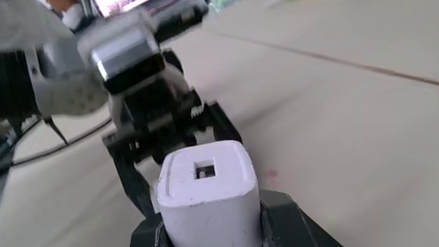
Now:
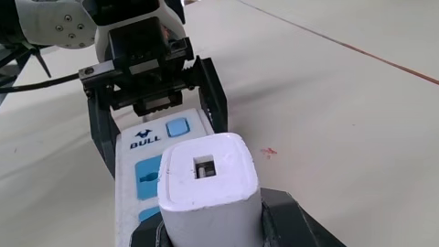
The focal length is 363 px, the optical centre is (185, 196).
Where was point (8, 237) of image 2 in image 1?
out of view
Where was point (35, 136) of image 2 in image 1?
[52, 200]
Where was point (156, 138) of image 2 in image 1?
hidden
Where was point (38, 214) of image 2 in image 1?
out of view
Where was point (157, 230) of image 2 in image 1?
on the gripper
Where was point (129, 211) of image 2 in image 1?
out of view
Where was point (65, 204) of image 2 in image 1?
out of view
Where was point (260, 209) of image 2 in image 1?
on the gripper
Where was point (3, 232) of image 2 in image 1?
out of view
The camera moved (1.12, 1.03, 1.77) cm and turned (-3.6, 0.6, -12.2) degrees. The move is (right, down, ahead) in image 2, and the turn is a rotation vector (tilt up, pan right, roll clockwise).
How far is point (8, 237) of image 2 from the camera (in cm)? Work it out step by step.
Same point in image 1: out of view, so can't triangulate
Depth ≈ 23.5 cm
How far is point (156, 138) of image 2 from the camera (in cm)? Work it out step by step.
Same point in image 1: hidden, so can't triangulate
Depth ≈ 19.1 cm
